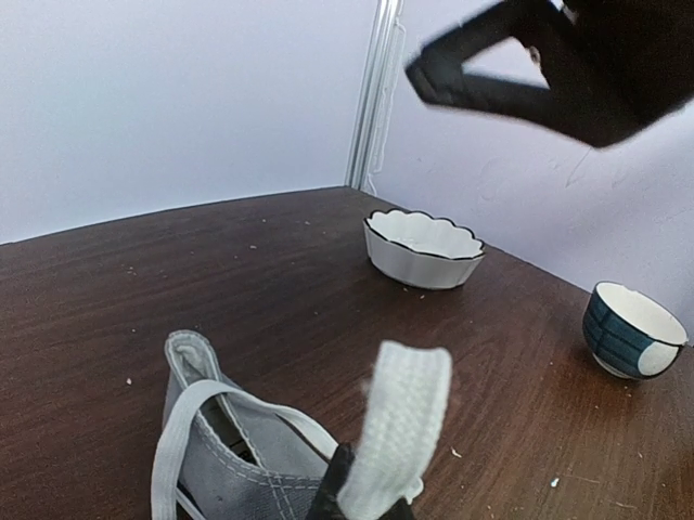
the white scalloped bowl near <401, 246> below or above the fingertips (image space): Above.
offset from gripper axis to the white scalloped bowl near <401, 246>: 4.0 centimetres right, 3.7 centimetres down.
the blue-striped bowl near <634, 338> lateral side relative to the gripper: Right.
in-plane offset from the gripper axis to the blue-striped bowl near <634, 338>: 23.4 centimetres right, 6.6 centimetres down.
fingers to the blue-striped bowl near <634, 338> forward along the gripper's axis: 13.8 centimetres.
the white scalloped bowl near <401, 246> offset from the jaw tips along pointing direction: 26.8 centimetres.
